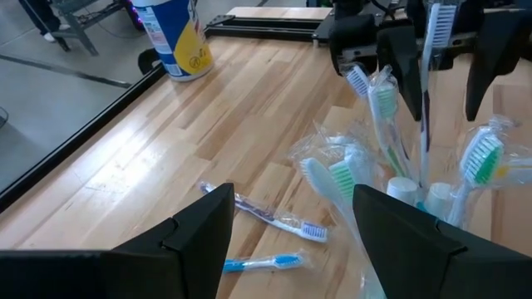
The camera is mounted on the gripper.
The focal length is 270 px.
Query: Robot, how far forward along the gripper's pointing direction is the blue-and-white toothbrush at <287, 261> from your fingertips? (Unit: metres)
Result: 0.135
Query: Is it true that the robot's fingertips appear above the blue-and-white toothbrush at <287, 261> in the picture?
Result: yes
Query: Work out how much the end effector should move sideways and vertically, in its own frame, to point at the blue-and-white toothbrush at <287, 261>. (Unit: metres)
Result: 0.010 to the right; 0.155 down
